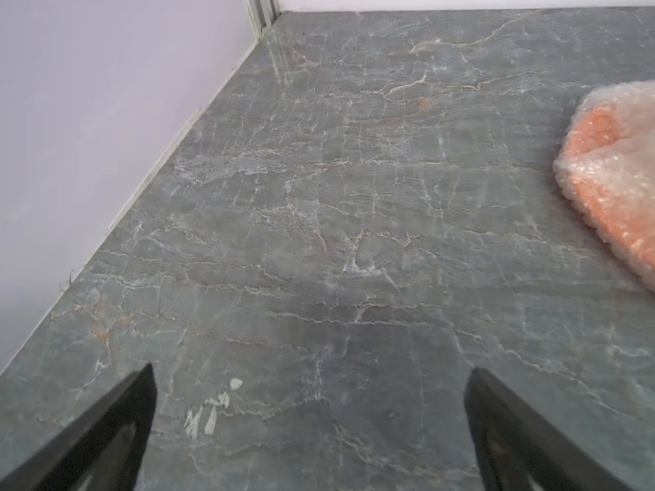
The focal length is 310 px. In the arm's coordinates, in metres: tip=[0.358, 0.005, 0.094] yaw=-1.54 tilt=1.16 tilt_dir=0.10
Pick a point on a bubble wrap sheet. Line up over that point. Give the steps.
Bubble wrap sheet: pixel (651, 163)
Where the gripper would land: (328, 428)
Offset right in the image ~ 0.218 m
Offset up in the image ~ 0.126 m
Image right, in the arm's axes = (cos(yaw), sin(yaw)) = (cos(-1.54), sin(-1.54)) = (0.031, -1.000)
Image up, in the arm's axes = (-sin(yaw), cos(yaw)) = (1.000, 0.031)
Move = offset right * image right + offset up * image up = 0.218 * (0.031, -1.000) + 0.126 * (1.000, 0.031) = (0.133, -0.214) m
Goal = tip + move = (0.358, 0.005) + (0.133, -0.214) = (0.491, -0.209) m
Distance to move = sqrt(0.133**2 + (-0.214)**2) = 0.252 m
Already lined up (within 0.02 m)? 0.252 >= 0.02, so no
